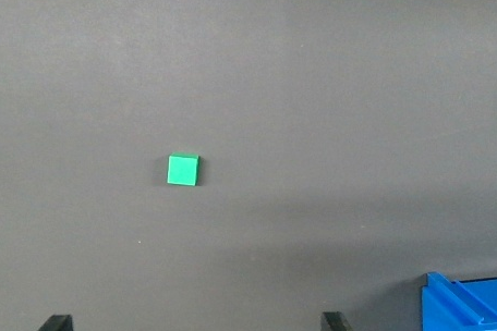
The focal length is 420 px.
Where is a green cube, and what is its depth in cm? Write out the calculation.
Position in the image: (182, 172)
Edges: (181, 184), (184, 153)
Apparent span = sqrt((184 - 181)**2 + (184 - 153)**2) = 31 px
True span ~ 3.9 cm
Distance = focal length * true span / apparent span = 420 * 3.9 / 31 = 52.8 cm
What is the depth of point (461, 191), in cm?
56.8
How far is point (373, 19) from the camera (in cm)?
52.3
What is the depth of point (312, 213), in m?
0.577
